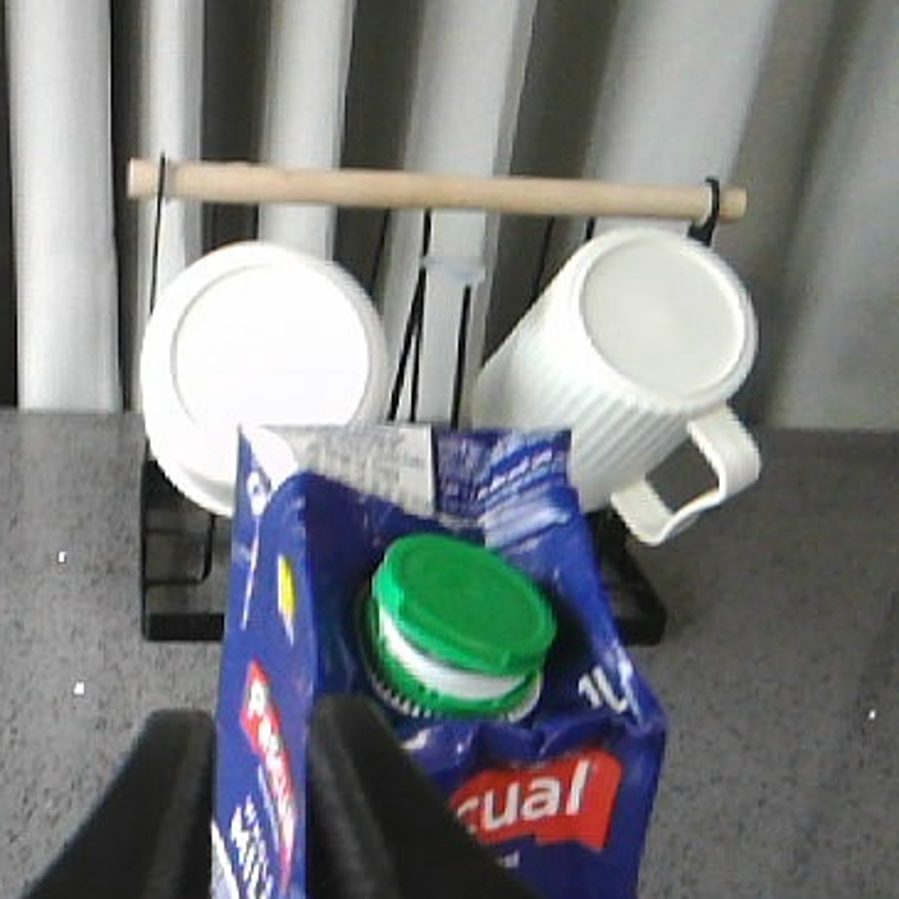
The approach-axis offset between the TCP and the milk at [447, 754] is 6.2 cm.
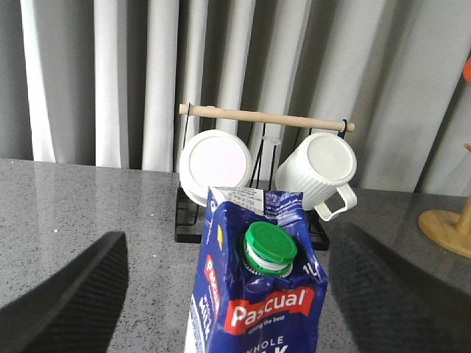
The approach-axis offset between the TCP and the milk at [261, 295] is 5.7 cm.
